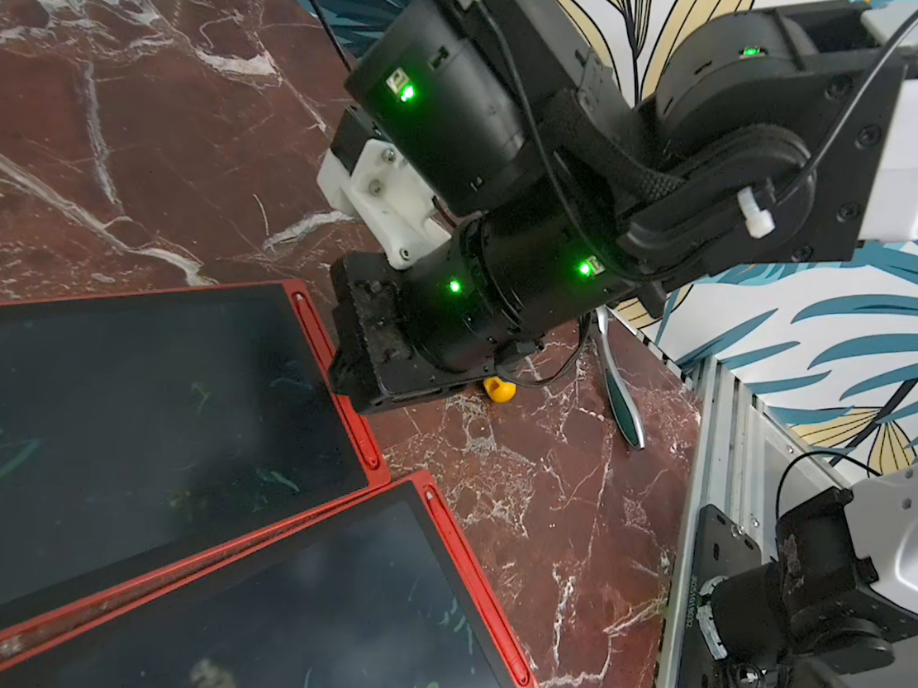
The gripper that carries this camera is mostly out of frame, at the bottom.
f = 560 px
How far to the side of the end effector does the tablet seen at (21, 457) lie (millimeters)?
Around 214 millimetres left.
Range to the tablet seen at (21, 457) (millimeters)?
Roughly 241 millimetres from the viewpoint.
